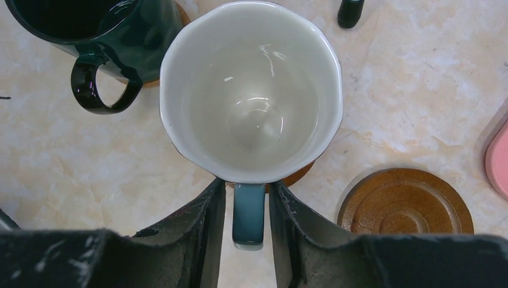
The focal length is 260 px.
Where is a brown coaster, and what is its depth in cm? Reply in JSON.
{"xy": [402, 201], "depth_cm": 21.7}
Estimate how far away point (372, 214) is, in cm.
21.8
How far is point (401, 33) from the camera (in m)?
0.234
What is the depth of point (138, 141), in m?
0.236
